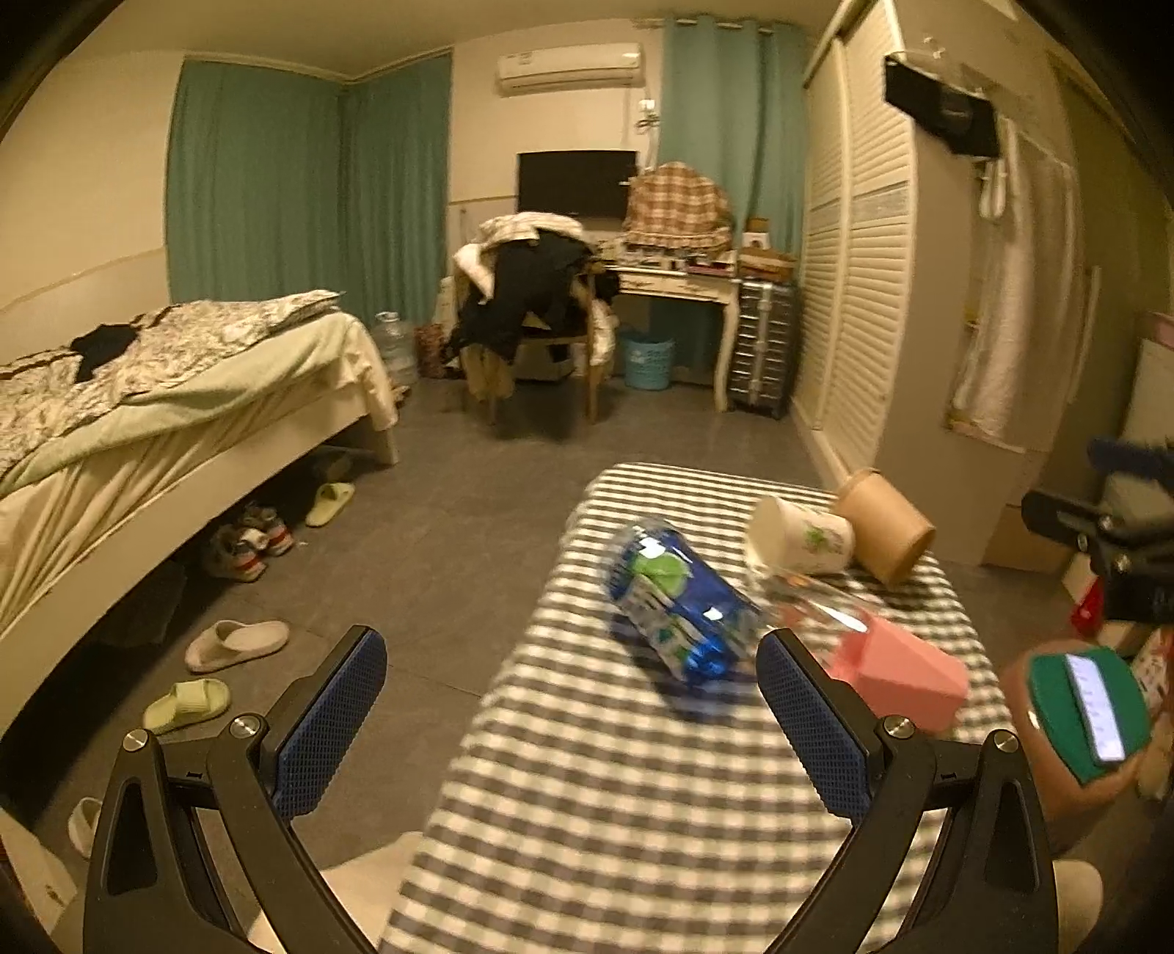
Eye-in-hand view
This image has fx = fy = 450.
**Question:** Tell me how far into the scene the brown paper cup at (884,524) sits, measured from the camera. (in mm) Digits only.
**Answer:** 328

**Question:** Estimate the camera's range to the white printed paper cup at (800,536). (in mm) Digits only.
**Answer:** 331

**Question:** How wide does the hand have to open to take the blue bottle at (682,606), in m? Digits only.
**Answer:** 0.063

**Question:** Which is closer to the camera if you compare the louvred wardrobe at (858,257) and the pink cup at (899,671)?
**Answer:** pink cup

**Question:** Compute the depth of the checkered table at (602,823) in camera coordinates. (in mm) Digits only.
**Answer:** 192

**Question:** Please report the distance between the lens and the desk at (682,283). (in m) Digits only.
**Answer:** 2.038

